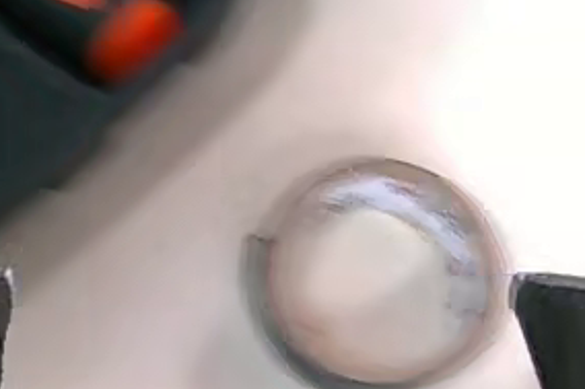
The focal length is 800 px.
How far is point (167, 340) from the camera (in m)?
0.155
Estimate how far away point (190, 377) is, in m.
0.153
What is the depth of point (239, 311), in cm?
15.6
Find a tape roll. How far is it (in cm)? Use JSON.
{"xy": [392, 188], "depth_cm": 15.9}
